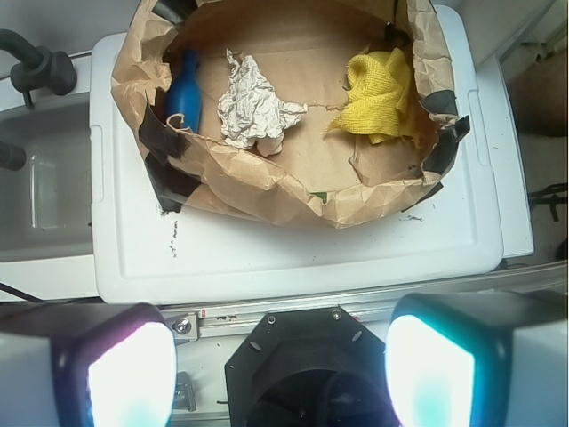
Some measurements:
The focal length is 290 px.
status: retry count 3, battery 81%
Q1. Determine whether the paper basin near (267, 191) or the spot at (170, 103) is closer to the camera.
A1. The paper basin near (267, 191) sits closer.

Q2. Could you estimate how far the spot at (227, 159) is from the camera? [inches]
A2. About 7.2 inches.

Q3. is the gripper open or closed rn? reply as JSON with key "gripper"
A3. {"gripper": "open"}

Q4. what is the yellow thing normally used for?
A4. It looks like a cloth, normally used for wiping and cleaning surfaces.

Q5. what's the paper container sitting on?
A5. a white plastic lid or board

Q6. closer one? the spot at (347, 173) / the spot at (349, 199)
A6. The spot at (349, 199), by the look of it.

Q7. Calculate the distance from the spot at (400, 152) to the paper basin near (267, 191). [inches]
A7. It's about 6.7 inches.

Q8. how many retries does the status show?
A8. 3 retries

